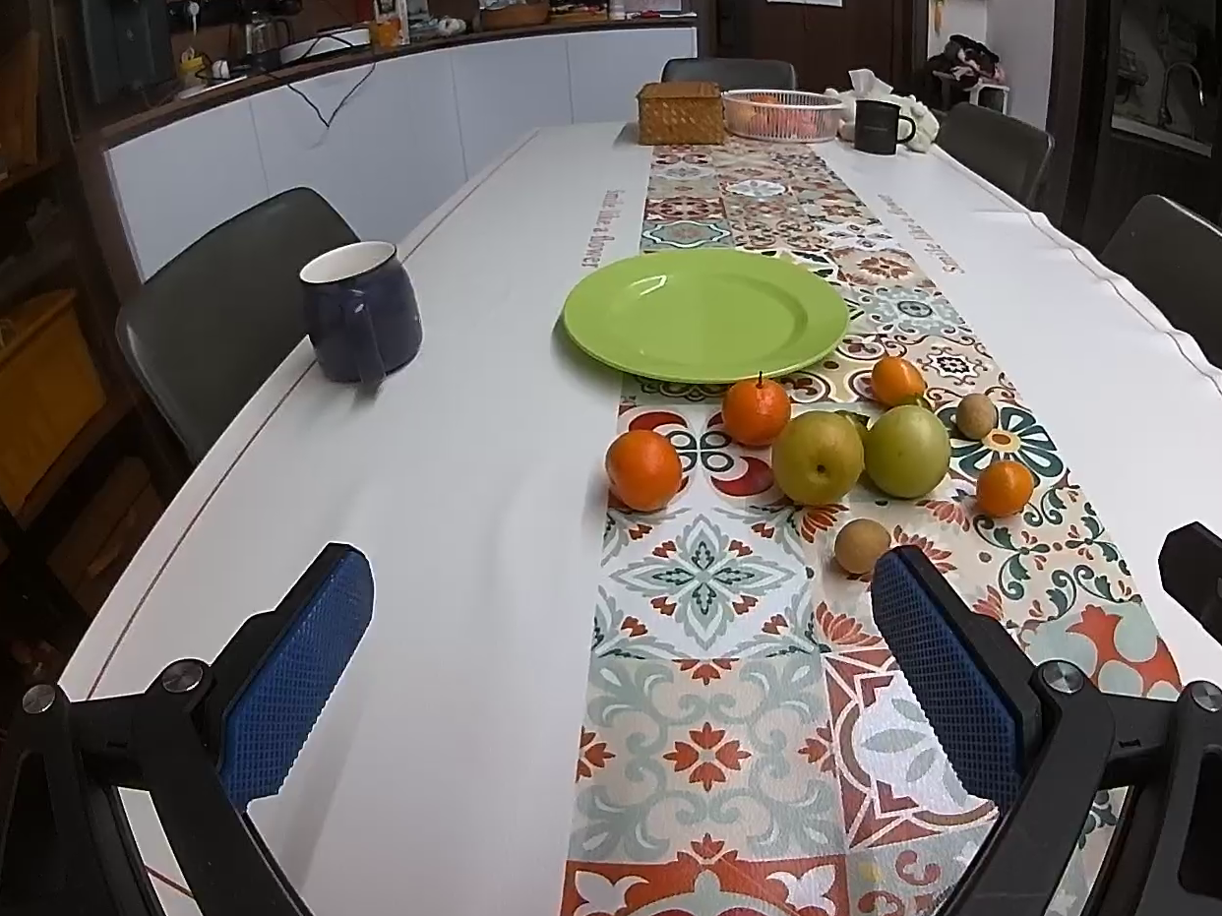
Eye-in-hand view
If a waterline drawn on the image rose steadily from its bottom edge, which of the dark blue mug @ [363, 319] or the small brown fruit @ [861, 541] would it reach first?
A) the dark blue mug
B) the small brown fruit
B
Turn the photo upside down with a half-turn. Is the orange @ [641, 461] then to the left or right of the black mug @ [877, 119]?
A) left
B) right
B
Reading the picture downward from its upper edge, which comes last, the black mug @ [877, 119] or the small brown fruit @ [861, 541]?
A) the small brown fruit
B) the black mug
A
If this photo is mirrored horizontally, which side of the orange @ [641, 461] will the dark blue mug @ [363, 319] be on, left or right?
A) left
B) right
B
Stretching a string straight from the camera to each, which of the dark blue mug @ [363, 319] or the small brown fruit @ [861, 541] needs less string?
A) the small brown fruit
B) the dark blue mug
A
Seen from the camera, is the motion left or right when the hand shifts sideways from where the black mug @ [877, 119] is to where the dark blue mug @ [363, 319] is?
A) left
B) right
A
